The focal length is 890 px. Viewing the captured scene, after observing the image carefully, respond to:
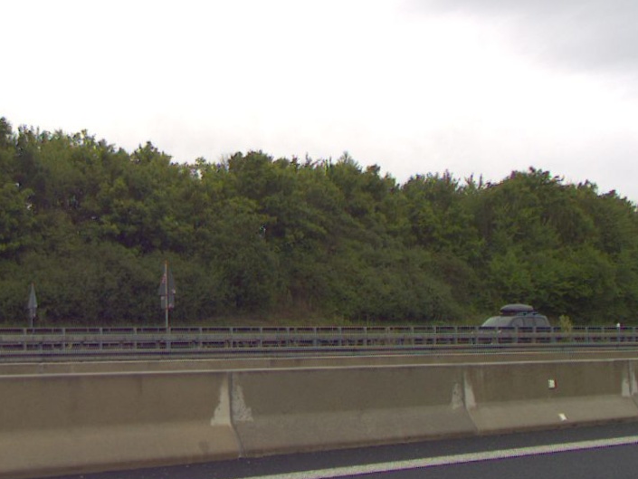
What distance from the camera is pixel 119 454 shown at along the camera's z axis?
7.65 meters

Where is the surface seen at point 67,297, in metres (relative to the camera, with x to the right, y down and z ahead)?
(-13.40, 2.93, 46.55)

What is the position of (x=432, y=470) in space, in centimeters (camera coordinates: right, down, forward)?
(96, 195, 816)

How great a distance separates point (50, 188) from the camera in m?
51.6

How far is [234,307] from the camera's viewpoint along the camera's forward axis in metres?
56.6

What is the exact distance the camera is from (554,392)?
1243 centimetres

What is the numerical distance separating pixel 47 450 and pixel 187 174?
5213 centimetres

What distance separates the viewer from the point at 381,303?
64025 mm

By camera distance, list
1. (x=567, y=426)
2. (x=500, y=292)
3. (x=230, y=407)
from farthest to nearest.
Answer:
1. (x=500, y=292)
2. (x=567, y=426)
3. (x=230, y=407)

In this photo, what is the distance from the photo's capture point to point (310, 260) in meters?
62.2

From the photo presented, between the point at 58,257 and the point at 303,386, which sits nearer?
the point at 303,386

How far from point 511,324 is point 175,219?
80.5 ft

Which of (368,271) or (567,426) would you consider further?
(368,271)

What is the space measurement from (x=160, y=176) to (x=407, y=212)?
24359 millimetres

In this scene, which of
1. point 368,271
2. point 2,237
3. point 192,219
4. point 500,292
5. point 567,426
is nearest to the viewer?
point 567,426

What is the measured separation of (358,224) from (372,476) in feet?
202

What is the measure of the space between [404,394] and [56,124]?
52.2 m

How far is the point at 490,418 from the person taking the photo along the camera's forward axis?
11328 mm

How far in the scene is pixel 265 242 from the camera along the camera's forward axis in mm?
62634

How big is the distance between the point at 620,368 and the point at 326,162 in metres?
61.6

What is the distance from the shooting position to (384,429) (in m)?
10.0

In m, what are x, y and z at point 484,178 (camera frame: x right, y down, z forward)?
(13.82, -4.94, 83.69)

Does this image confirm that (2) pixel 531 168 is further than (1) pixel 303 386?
Yes
